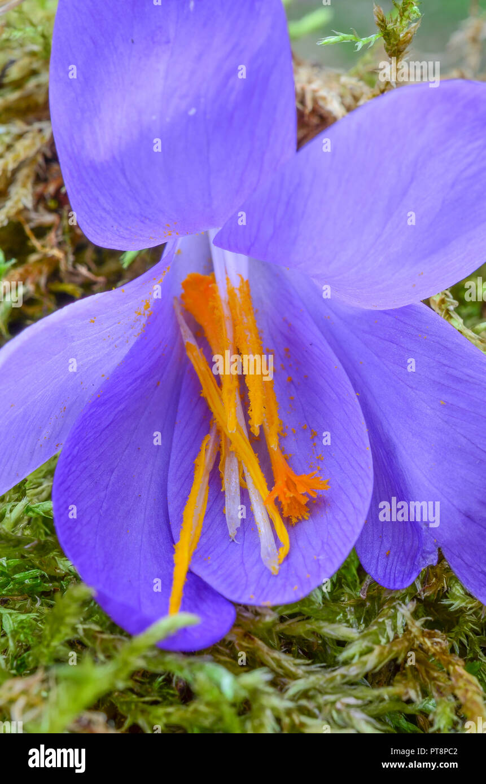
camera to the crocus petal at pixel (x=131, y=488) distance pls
About 9.1 cm.
